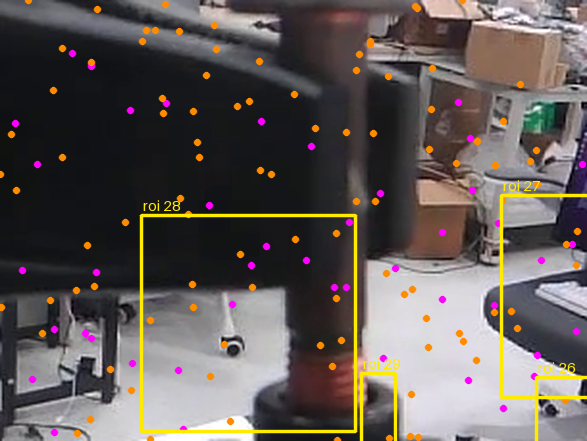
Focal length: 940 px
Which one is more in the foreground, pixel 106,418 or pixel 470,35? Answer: pixel 106,418
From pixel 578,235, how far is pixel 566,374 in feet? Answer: 1.9
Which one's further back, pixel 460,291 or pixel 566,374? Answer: pixel 460,291
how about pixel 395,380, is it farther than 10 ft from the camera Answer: No
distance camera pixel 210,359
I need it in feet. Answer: 8.1
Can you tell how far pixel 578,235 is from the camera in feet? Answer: 7.1
